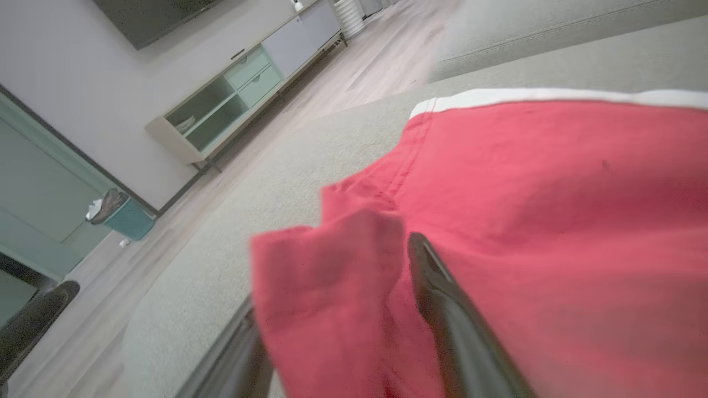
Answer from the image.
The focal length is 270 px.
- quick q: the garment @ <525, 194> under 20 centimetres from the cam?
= Yes
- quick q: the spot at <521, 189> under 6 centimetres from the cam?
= No
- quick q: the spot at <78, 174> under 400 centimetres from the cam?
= Yes
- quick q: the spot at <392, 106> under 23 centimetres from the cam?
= No
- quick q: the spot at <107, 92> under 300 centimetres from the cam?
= Yes
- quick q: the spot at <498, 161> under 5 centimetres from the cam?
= No
